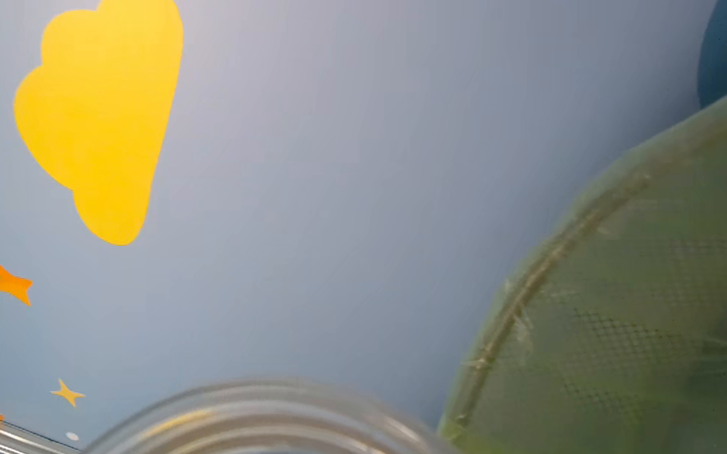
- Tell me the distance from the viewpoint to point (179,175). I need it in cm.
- Approximately 42.3 cm
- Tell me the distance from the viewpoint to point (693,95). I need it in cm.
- Approximately 37.6 cm
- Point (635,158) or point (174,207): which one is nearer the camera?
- Point (635,158)
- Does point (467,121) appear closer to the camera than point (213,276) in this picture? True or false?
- True
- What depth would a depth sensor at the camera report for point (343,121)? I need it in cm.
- Approximately 39.1 cm
